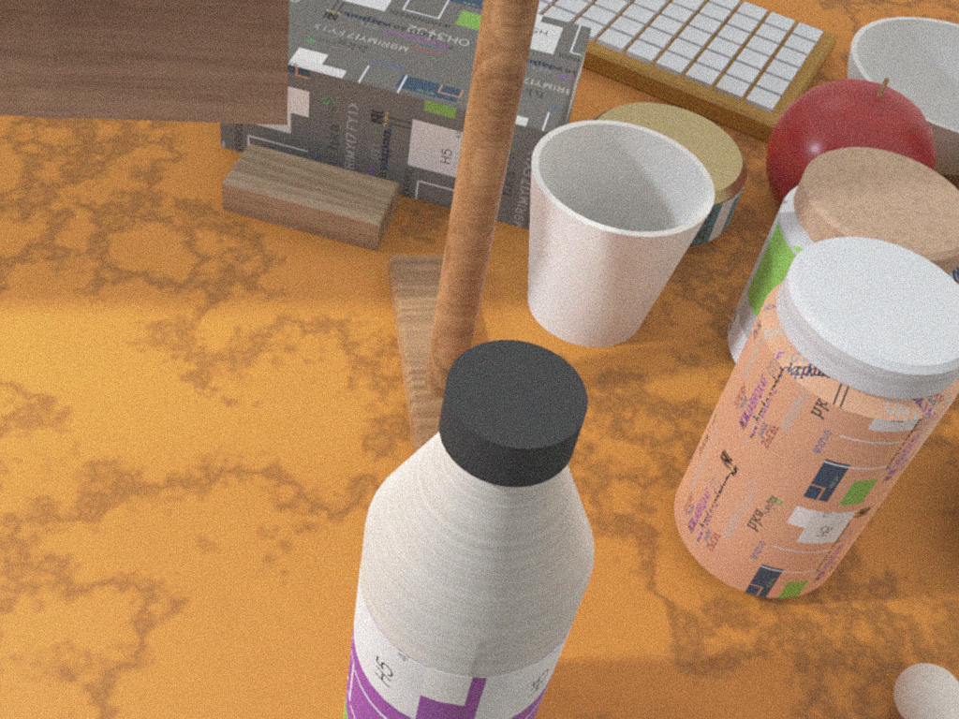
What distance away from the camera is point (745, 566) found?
1.295 ft

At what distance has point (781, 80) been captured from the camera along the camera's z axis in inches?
25.18

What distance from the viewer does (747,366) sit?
1.176 feet

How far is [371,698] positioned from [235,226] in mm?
284

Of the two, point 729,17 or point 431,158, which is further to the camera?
point 729,17

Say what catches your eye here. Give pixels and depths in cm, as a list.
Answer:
- jar [820, 414]: 33.4 cm
- block [311, 197]: 50.6 cm

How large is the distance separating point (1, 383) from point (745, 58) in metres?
0.457

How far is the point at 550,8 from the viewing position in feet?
2.163

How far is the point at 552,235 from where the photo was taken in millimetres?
447

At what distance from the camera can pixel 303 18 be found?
532mm

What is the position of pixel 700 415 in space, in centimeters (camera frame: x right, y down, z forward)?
(9.6, 2.4, 47.0)

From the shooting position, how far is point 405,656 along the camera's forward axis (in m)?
0.260

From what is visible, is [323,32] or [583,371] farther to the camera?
[323,32]

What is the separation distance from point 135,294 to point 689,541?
10.14 inches

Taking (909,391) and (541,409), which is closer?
(541,409)

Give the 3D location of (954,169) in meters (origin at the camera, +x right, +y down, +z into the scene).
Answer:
(0.263, -0.105, 0.599)

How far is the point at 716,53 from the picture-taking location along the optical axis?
654mm

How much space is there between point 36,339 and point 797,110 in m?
0.372
